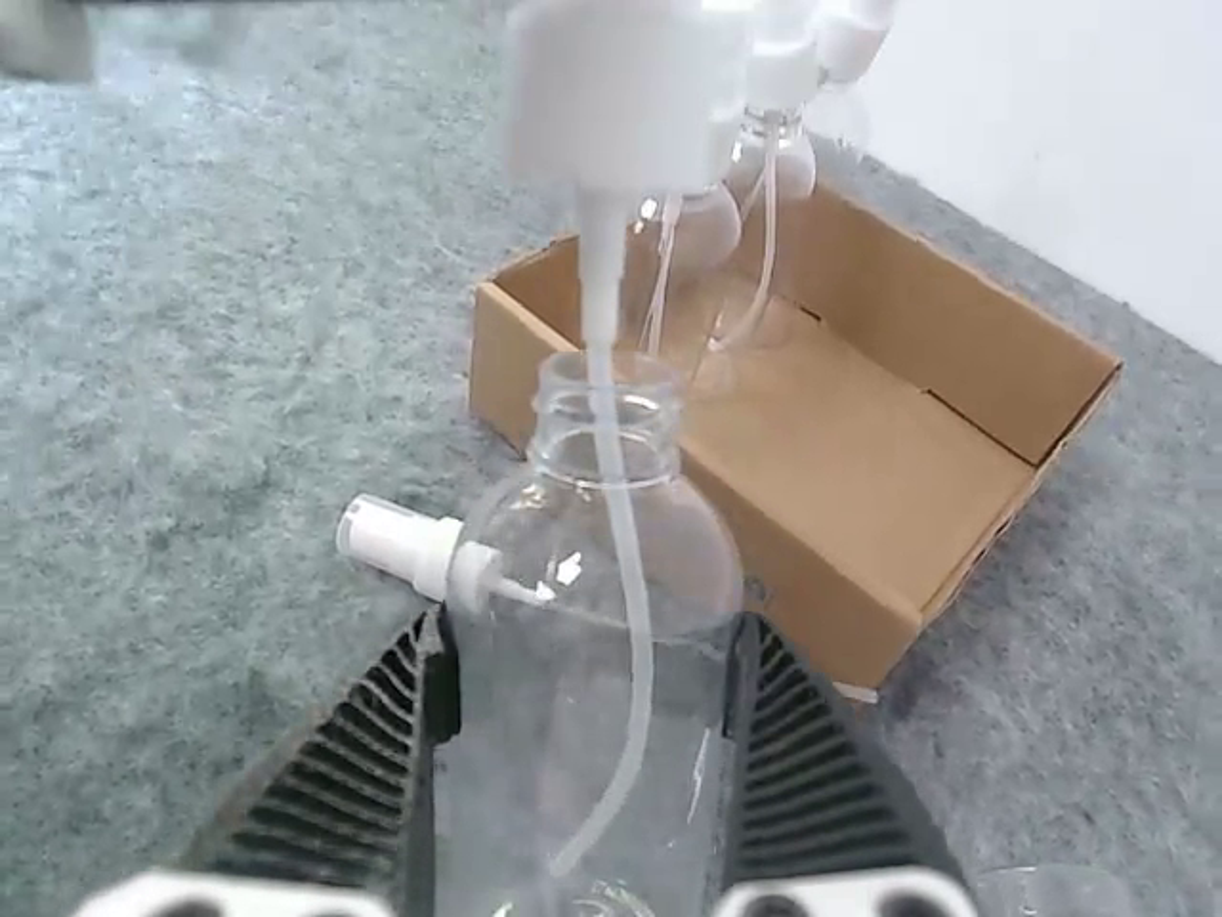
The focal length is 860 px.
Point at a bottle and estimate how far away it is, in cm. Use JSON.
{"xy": [554, 679], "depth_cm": 12.5}
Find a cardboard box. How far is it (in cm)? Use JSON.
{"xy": [875, 447], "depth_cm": 31.9}
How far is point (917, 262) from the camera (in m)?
0.319
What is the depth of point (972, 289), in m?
0.311
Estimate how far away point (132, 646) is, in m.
0.217
